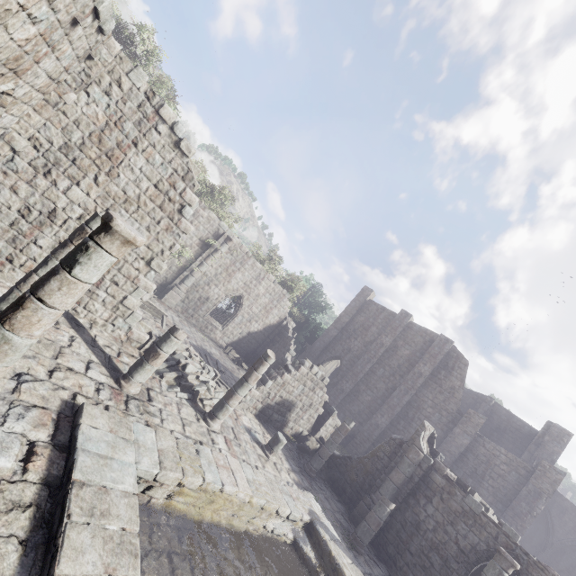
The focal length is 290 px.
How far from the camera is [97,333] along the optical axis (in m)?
9.74

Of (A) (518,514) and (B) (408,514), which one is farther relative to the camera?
(A) (518,514)

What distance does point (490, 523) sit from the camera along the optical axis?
37.9 ft

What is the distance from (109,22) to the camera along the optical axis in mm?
6699

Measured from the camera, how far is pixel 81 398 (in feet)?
22.0

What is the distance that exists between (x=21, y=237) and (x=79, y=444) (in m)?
6.58

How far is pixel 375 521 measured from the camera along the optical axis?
37.7 feet

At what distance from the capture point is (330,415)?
58.9 feet

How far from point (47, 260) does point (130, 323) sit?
450 cm

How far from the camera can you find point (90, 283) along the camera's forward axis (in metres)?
4.06

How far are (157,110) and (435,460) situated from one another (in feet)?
60.1

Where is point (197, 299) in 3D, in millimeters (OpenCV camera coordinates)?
(-6811, 847, 21688)

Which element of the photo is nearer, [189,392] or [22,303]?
[22,303]

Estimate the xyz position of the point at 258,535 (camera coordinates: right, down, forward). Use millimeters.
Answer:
(-806, 6834, 7938)

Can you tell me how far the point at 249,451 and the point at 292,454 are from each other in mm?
4673

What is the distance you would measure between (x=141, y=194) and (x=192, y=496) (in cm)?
882

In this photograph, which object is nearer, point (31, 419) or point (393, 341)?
point (31, 419)

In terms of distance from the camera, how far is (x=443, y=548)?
11805 millimetres

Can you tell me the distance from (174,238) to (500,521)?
17.2m

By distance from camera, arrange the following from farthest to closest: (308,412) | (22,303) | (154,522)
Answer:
(308,412), (154,522), (22,303)

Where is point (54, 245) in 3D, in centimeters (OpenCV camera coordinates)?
(-710, -130, 876)

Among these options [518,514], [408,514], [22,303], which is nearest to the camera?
[22,303]

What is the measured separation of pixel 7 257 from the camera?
8.33m
